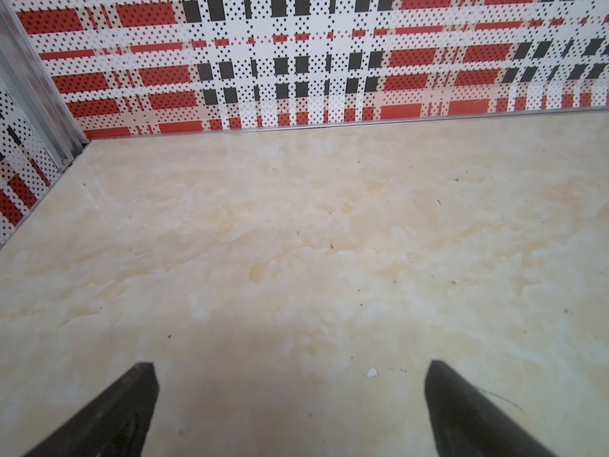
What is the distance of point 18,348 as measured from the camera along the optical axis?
0.194 meters

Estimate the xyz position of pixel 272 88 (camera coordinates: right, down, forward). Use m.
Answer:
(-0.050, -0.203, 0.423)

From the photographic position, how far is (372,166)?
1.135ft

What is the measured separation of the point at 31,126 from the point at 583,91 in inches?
33.81

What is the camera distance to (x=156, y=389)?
99 millimetres

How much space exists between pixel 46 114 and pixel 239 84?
0.275 metres

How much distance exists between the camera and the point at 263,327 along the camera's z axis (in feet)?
0.682

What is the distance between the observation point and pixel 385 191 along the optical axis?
315 mm

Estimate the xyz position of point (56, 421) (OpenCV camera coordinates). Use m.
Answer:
(-0.152, 0.110, 0.166)

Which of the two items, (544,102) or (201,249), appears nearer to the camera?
(201,249)

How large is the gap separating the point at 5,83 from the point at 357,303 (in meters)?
0.478

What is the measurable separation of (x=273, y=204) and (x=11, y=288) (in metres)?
0.241

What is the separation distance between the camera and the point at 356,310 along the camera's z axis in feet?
0.717

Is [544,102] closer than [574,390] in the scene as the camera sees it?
No

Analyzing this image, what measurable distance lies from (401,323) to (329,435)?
0.087 metres

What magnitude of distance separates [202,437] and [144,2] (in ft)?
1.439

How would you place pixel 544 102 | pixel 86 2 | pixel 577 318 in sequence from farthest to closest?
pixel 544 102 > pixel 86 2 > pixel 577 318

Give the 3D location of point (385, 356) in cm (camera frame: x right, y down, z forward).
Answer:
(5.5, 8.2, 19.7)

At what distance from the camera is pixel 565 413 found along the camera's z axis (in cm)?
17.7

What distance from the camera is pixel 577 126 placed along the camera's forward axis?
16.09 inches

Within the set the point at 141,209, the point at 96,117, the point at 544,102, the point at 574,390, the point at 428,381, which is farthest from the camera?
the point at 544,102

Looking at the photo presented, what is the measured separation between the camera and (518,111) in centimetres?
49.7

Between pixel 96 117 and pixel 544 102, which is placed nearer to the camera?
pixel 96 117
